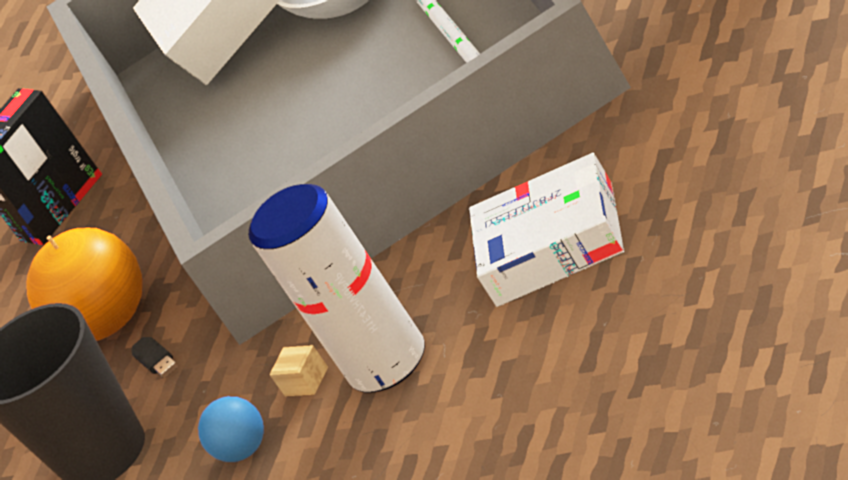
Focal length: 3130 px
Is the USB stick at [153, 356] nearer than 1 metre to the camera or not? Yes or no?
no
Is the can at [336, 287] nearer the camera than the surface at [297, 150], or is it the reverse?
can at [336, 287]
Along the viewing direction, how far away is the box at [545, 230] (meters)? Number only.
1.89
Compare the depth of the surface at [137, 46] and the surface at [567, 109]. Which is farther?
surface at [137, 46]
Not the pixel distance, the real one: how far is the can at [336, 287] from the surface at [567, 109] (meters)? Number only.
0.24
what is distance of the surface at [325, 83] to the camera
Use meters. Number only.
2.18
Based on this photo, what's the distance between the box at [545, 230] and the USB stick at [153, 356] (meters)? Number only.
0.29
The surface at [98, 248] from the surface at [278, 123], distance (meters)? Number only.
0.19
